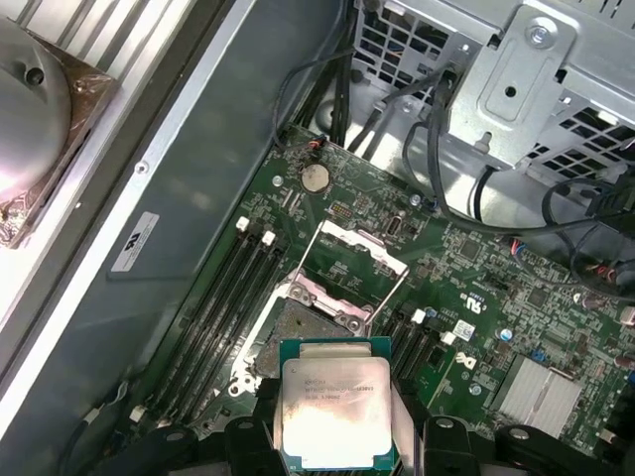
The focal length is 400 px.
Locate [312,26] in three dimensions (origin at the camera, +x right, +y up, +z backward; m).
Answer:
(-0.002, 0.134, -0.243)

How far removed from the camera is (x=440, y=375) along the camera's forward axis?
0.271 metres

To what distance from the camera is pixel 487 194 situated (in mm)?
298

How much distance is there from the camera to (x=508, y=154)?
205 mm

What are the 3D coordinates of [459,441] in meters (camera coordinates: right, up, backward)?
(0.037, -0.052, -0.101)

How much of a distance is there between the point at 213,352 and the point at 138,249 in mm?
123

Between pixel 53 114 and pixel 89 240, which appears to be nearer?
pixel 89 240

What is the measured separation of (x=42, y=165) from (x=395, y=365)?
0.302m

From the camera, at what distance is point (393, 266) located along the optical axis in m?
0.282

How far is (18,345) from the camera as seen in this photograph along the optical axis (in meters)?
0.135

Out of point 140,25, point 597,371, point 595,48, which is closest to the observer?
point 595,48

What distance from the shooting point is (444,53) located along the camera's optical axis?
0.232 m

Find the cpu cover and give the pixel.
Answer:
(365, 241)

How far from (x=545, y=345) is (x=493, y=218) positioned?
0.098 metres

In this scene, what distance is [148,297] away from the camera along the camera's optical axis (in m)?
0.226

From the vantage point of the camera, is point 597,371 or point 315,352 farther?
point 597,371

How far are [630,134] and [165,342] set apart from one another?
0.319 m

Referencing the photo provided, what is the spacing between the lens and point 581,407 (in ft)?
0.896
